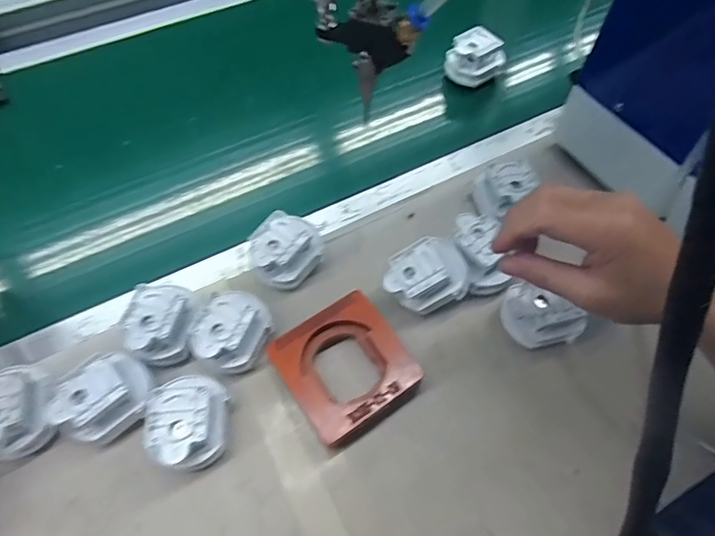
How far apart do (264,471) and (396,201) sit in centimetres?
29.1

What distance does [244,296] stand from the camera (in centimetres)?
41.6

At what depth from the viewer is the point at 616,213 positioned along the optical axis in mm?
281

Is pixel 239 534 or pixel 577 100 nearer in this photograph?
pixel 239 534

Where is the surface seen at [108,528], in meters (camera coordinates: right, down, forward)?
(-0.191, 0.200, 0.371)

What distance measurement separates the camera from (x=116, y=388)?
0.373 metres

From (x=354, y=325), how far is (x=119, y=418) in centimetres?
20.3

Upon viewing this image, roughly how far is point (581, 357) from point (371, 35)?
32.3cm

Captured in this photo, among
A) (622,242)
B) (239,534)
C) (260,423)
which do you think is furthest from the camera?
(260,423)

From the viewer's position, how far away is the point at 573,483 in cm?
39.0

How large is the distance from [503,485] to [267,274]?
26.9 centimetres

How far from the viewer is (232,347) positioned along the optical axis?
0.392 m

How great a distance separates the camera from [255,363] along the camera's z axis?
0.426 metres

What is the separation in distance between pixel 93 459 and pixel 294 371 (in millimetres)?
181

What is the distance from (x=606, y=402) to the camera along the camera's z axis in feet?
1.372

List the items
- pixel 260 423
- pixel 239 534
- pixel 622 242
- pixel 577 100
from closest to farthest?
pixel 622 242, pixel 239 534, pixel 260 423, pixel 577 100

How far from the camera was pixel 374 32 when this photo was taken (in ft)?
0.892

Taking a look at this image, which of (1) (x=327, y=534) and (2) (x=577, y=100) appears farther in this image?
(2) (x=577, y=100)

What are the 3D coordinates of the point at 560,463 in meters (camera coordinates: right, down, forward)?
(0.169, 0.162, 0.400)

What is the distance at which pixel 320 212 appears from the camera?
0.517 m

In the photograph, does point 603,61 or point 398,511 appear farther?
point 603,61

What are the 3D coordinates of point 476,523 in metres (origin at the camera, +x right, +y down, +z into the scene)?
(0.092, 0.196, 0.371)

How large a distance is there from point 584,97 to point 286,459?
0.438m
